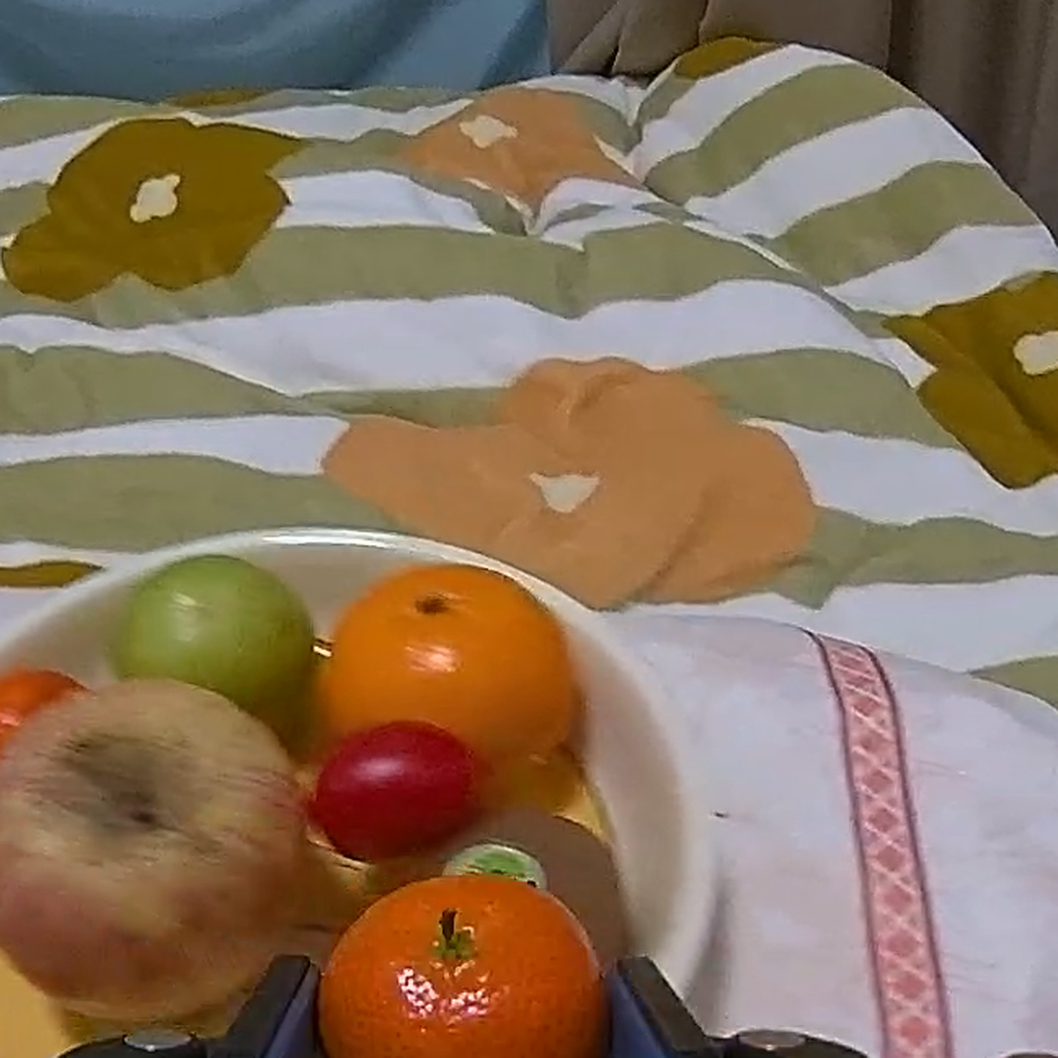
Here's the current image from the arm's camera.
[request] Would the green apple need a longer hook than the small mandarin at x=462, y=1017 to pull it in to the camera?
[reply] Yes
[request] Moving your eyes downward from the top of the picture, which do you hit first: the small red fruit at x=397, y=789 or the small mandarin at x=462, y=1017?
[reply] The small red fruit
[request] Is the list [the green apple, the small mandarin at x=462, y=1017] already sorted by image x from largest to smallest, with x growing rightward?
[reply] No
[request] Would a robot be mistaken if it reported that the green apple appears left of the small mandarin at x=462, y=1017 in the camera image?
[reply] No
